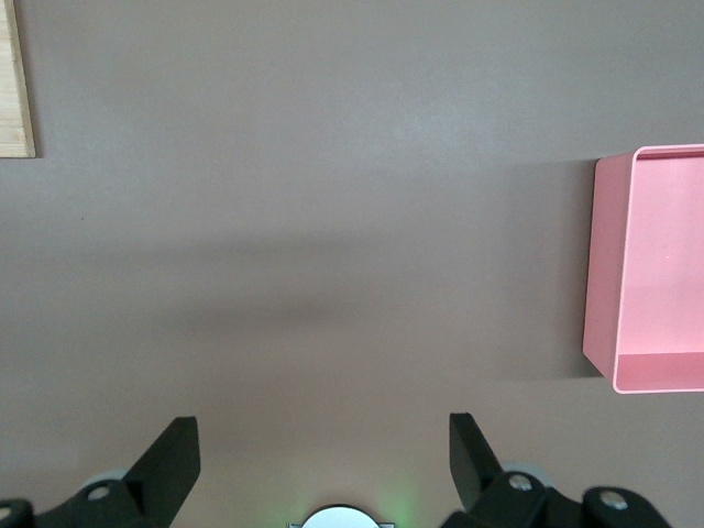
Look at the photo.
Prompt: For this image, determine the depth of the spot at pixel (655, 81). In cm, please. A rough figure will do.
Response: 57

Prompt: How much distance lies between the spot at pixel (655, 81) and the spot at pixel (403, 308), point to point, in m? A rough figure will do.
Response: 0.47

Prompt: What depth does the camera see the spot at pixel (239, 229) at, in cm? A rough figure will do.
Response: 62

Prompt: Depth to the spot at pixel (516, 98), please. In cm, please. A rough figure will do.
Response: 58

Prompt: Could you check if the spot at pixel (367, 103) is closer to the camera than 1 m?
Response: yes

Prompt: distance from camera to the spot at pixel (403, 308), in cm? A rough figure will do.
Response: 64

